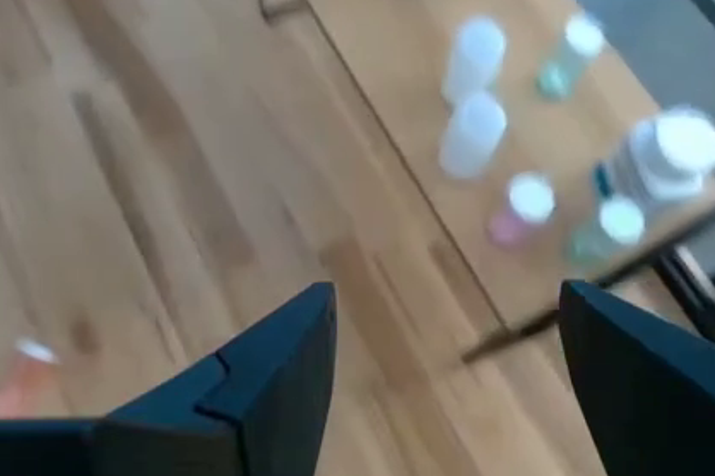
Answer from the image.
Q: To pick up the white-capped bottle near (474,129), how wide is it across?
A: about 3.0 centimetres
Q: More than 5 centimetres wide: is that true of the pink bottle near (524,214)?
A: no
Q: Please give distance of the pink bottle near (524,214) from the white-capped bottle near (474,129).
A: about 5.8 centimetres
